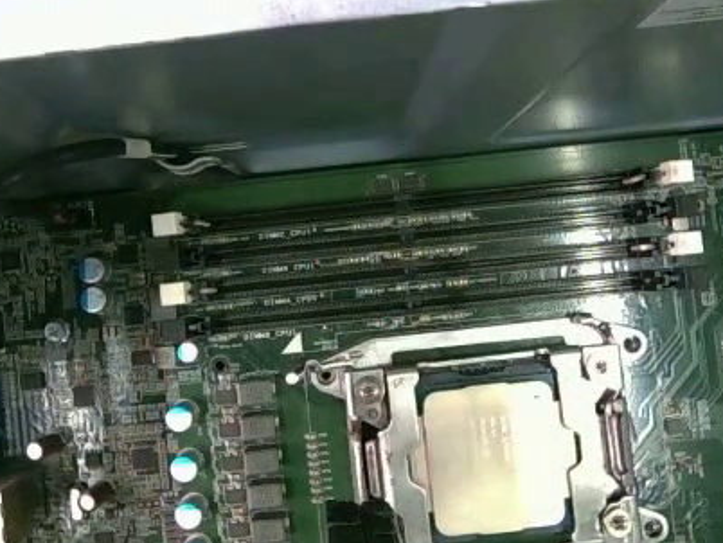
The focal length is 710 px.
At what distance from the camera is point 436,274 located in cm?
21.9

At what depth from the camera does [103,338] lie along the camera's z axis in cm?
21.6

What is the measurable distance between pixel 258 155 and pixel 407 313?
66 mm

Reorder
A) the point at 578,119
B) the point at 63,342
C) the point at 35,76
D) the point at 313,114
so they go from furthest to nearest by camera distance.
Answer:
the point at 63,342
the point at 578,119
the point at 313,114
the point at 35,76

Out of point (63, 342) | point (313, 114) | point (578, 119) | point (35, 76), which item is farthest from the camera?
point (63, 342)

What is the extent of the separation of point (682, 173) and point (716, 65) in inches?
2.23

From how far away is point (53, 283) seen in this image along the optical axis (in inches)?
8.48

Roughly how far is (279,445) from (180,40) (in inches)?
6.48

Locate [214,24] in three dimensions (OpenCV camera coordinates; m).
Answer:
(-0.015, -0.025, 0.071)

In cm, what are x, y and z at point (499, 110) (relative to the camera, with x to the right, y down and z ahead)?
(3.3, -3.9, 17.3)

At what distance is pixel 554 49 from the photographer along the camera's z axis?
12.8 centimetres

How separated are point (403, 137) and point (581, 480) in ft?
0.372

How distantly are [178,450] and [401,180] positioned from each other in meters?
0.107

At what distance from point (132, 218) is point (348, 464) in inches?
3.96

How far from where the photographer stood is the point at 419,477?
21.2 centimetres

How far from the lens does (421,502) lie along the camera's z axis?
211 mm

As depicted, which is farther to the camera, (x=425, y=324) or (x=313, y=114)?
(x=425, y=324)

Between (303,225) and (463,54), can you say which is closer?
(463,54)

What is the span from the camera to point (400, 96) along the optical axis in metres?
0.151

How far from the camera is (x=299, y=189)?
21.8 centimetres

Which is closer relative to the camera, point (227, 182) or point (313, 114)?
point (313, 114)

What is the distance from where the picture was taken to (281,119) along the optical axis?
0.164m

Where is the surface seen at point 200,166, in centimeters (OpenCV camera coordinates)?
(-4.6, -3.0, 20.0)
